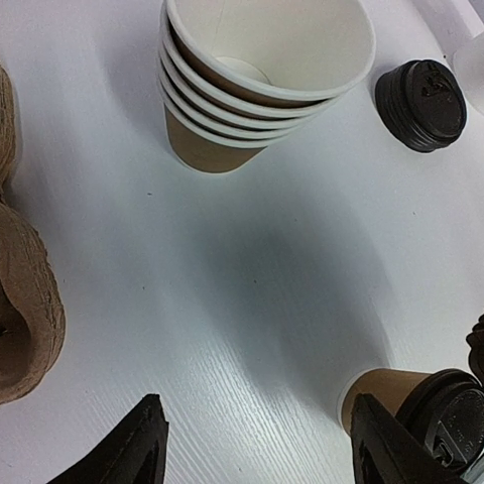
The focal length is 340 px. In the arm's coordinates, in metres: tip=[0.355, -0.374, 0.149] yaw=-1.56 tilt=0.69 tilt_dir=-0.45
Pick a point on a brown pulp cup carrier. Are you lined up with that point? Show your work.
Brown pulp cup carrier: at (5, 308)
Spot straight below the gripper: (191, 345)
Offset right in the picture ~ -0.118 m
Offset up in the picture ~ 0.022 m
Picture right, in the arm's axes = (cos(yaw), sin(yaw)) = (cos(-1.56), sin(-1.56)) = (0.011, -1.000)
Picture up, in the arm's axes = (-sin(yaw), cos(yaw)) = (1.000, 0.011)
Move = offset right * picture right + offset up * picture up = -0.118 * (0.011, -1.000) + 0.022 * (1.000, 0.011) = (0.021, 0.118) m
Target = tip + move = (0.355, -0.374) + (0.021, 0.118) = (0.376, -0.256) m
Distance to move = sqrt(0.021**2 + 0.118**2) = 0.120 m
Lined up (within 0.02 m)? 0.120 >= 0.02, so no
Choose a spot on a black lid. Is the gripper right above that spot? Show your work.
Black lid: at (417, 96)
Spot straight below the gripper: (191, 345)
Offset right in the picture ~ 0.181 m
Offset up in the picture ~ 0.205 m
Picture right, in the arm's axes = (cos(yaw), sin(yaw)) = (cos(-1.56), sin(-1.56)) = (0.011, -1.000)
Picture up, in the arm's axes = (-sin(yaw), cos(yaw)) = (1.000, 0.011)
Move = offset right * picture right + offset up * picture up = 0.181 * (0.011, -1.000) + 0.205 * (1.000, 0.011) = (0.207, -0.179) m
Target = tip + move = (0.355, -0.374) + (0.207, -0.179) = (0.562, -0.553) m
Distance to move = sqrt(0.207**2 + (-0.179)**2) = 0.274 m
Lined up (within 0.02 m)? 0.274 >= 0.02, so no
